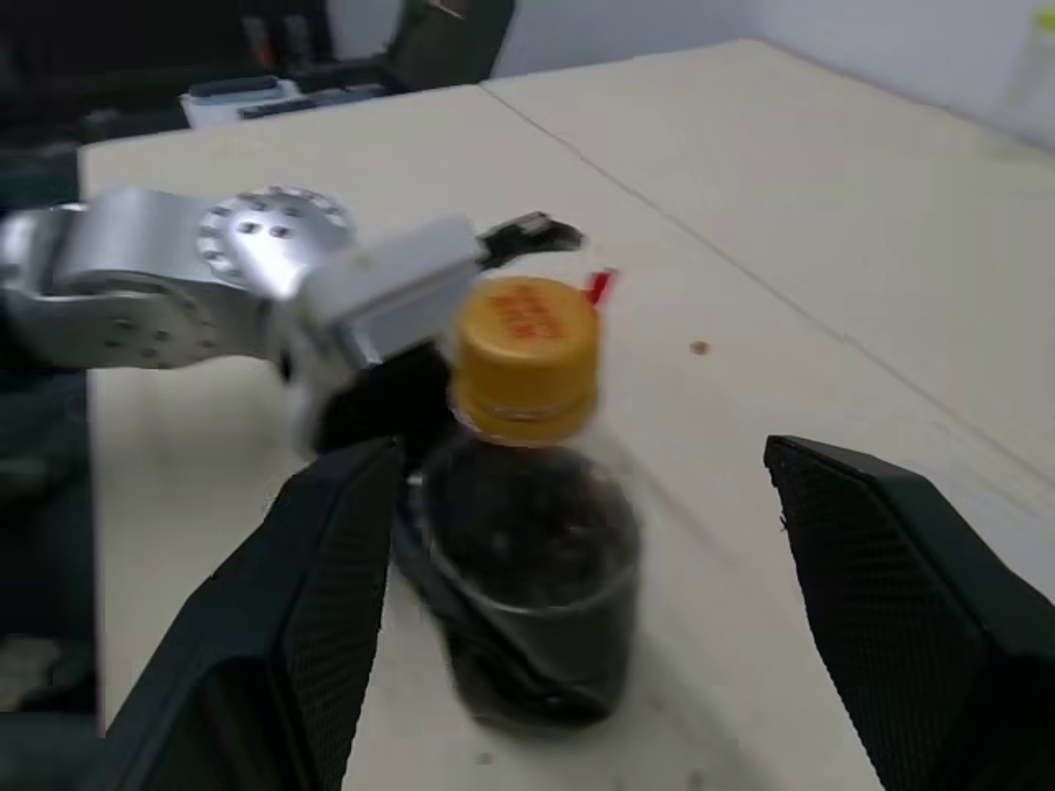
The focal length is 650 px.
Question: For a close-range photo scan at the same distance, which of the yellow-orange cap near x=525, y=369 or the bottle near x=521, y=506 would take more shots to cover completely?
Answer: the bottle

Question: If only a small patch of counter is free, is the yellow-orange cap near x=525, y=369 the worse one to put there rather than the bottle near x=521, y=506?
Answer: no

